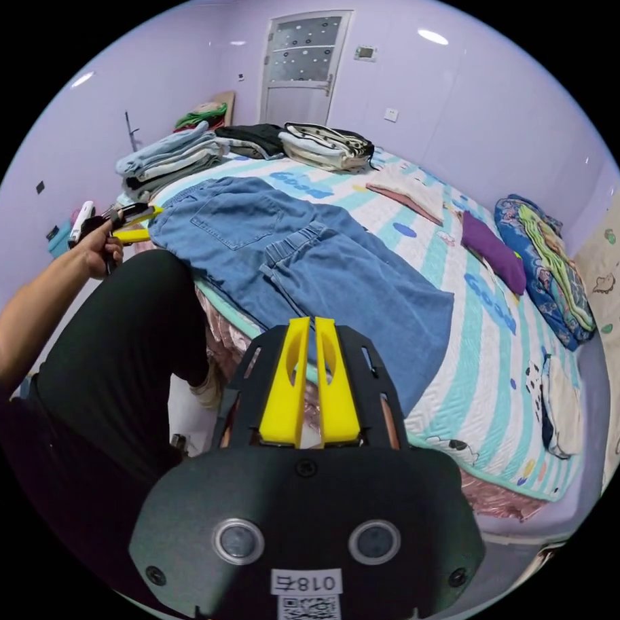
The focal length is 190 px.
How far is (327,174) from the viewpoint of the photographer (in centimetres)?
75.7

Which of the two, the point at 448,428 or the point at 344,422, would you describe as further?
the point at 448,428

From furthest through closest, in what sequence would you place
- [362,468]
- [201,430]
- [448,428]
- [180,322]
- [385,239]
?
[201,430] > [385,239] > [180,322] > [448,428] > [362,468]

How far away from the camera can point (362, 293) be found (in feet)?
1.179

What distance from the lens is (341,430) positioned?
0.191 ft

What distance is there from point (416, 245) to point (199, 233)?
2.002 feet

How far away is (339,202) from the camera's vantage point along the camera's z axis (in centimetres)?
60.8

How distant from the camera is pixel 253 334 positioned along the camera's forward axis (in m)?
0.355

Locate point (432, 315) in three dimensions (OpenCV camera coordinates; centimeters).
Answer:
(26.4, 0.9, 36.6)

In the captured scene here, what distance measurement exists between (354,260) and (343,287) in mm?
65

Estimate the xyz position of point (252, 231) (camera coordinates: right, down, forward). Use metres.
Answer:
(-0.132, -0.181, 0.414)

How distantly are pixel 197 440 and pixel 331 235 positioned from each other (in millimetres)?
977

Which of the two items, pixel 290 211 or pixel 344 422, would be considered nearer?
pixel 344 422

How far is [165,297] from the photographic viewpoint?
32.5cm

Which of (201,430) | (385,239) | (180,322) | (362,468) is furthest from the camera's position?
(201,430)

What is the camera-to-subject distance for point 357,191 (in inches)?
27.25

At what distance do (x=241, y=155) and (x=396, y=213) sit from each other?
2.672 ft

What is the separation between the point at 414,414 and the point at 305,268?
0.344 meters

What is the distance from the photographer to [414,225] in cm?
61.7

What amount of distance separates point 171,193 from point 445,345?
3.094 ft

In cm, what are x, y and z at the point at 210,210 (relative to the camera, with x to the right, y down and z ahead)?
(-24.6, -25.0, 40.7)

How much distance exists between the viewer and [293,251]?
14.60 inches

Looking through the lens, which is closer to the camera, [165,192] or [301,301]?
[301,301]
